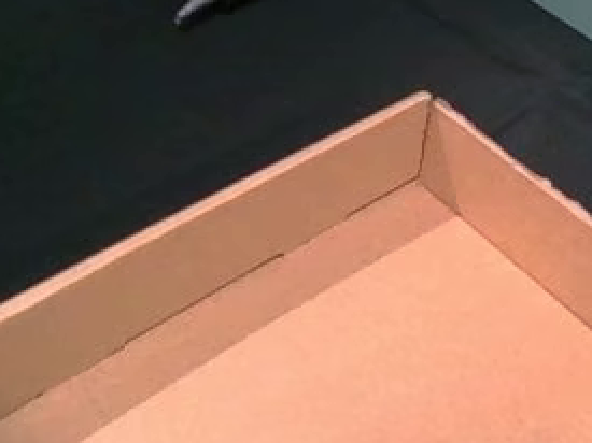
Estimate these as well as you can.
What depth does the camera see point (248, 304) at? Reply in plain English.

11.3 in.

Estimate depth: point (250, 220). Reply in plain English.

11.0 in or so.

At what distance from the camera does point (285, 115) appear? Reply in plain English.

It's 14.0 in away.

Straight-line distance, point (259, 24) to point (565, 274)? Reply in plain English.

Looks like 7.5 in.

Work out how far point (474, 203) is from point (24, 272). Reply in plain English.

6.3 in

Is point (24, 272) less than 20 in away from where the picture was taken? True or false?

True.

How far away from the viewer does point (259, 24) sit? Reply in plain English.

That's 15.6 in.

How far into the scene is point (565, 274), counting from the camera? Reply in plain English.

I'd say 11.1 in.

